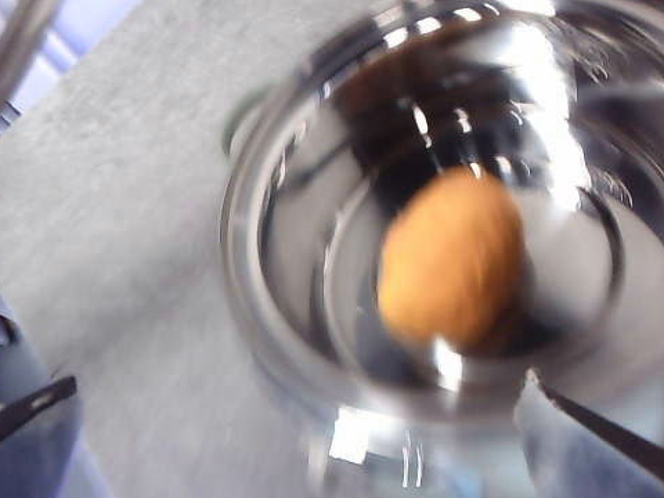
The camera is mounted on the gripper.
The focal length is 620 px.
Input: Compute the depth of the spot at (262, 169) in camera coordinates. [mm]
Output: roughly 336 millimetres
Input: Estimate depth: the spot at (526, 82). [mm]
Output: roughly 340 millimetres
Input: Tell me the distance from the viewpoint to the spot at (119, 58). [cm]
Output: roughly 67.9 centimetres
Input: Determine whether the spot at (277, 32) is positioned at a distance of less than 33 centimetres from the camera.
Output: no
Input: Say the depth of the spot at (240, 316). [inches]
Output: roughly 11.1 inches
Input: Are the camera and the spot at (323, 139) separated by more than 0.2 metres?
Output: yes
